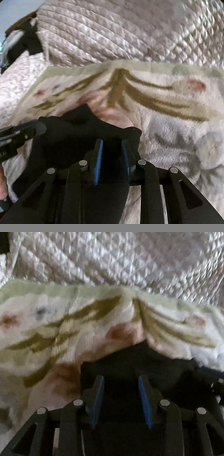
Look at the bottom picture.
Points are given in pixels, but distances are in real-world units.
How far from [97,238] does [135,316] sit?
0.26 metres

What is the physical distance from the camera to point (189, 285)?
377mm

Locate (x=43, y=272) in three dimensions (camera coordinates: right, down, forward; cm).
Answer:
(-21.3, -21.6, 29.5)

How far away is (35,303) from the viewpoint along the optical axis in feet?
0.79

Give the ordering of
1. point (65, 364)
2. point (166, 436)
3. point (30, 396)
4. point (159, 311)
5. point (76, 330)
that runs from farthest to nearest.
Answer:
point (159, 311) > point (76, 330) > point (65, 364) > point (30, 396) > point (166, 436)

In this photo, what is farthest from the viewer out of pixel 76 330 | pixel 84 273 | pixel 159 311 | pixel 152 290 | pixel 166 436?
pixel 152 290

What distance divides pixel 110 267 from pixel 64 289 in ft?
0.48

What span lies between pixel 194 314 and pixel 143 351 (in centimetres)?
28.1

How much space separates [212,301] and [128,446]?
643 mm

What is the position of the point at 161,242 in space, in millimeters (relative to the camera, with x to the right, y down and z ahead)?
(146, -316, 271)

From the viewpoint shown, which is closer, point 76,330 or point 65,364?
point 65,364

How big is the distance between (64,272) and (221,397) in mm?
435

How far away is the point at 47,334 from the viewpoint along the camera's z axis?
0.647 feet

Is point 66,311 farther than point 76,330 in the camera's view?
Yes

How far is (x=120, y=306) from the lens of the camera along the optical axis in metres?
0.26

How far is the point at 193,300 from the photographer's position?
1.351 feet

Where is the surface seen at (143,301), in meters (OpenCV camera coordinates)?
(0.079, -0.107, 0.299)

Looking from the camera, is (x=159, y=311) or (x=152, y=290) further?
(x=152, y=290)

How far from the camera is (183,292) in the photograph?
39.8cm

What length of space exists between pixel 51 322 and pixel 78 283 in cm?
18.6

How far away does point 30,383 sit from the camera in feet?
0.46

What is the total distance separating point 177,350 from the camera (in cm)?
21.9

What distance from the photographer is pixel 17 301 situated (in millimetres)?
227
